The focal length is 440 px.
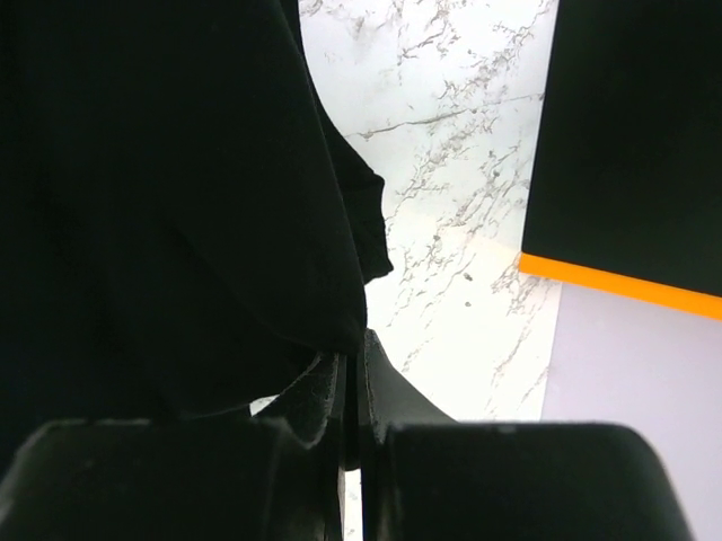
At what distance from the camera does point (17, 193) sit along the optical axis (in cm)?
15.1

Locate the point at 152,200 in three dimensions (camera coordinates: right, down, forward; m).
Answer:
(-0.075, -0.026, 0.161)

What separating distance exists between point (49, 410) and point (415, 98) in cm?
23.3

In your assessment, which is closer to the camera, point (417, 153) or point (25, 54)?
point (25, 54)

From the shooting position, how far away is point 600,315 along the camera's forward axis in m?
0.456

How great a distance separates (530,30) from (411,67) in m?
0.120

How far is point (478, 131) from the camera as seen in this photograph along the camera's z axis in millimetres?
298

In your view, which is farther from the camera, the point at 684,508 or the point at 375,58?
the point at 684,508

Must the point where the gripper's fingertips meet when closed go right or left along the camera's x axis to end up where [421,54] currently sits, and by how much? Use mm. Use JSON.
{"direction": "right", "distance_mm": 37}

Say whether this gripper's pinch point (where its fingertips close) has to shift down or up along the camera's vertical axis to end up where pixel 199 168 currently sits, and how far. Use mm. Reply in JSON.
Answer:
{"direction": "up", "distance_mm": 57}

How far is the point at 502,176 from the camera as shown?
334mm

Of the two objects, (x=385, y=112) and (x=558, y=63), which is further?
(x=558, y=63)

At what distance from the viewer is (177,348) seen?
179 millimetres

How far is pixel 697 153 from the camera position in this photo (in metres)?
0.289

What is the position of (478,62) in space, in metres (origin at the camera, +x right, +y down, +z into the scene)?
(0.076, -0.132, 0.277)

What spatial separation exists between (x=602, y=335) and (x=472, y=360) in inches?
6.78

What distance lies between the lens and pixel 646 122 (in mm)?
300

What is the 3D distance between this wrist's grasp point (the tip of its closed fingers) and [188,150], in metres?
0.086

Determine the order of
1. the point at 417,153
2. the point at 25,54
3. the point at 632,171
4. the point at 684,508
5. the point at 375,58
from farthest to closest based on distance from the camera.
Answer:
the point at 684,508, the point at 632,171, the point at 417,153, the point at 375,58, the point at 25,54

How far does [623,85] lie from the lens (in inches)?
11.83

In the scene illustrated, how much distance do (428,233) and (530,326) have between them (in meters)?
0.220

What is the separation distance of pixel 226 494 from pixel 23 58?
16.6 cm

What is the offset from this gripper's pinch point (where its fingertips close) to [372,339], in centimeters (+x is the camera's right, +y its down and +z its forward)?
(0.6, -0.1, -2.3)

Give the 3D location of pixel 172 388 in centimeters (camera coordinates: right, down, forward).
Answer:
(-7.8, 4.9, 18.4)

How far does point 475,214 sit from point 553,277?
0.364 feet

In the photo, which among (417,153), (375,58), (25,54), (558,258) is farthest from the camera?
(558,258)

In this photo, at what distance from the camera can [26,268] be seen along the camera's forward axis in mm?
161
